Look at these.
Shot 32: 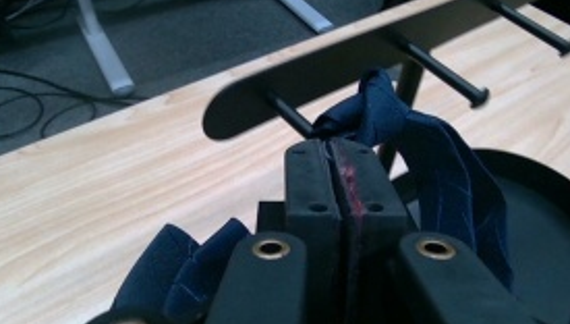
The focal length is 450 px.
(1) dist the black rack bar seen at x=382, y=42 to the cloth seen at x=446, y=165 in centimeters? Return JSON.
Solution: {"answer_cm": 6.9}
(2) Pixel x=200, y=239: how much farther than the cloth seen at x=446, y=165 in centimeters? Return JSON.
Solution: {"answer_cm": 20.9}
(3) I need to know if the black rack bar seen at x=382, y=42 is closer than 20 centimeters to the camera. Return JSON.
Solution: {"answer": true}
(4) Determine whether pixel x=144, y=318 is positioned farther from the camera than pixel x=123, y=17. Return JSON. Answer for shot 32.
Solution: {"answer": false}
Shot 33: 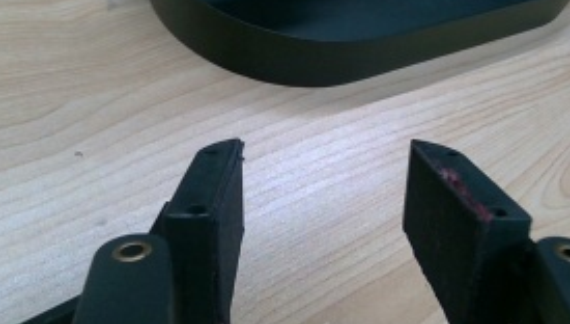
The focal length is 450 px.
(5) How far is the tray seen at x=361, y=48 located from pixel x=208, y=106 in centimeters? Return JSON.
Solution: {"answer_cm": 7.2}
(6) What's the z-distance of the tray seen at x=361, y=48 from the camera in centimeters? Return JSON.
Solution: {"answer_cm": 19.8}
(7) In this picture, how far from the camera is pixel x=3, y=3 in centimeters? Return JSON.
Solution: {"answer_cm": 20.4}
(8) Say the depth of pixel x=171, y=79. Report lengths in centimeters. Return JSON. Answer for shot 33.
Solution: {"answer_cm": 19.9}
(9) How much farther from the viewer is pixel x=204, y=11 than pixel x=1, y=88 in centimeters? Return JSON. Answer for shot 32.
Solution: {"answer_cm": 29.7}
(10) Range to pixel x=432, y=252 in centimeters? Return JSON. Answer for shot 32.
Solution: {"answer_cm": 7.2}
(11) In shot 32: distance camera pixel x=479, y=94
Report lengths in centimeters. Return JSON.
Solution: {"answer_cm": 16.0}
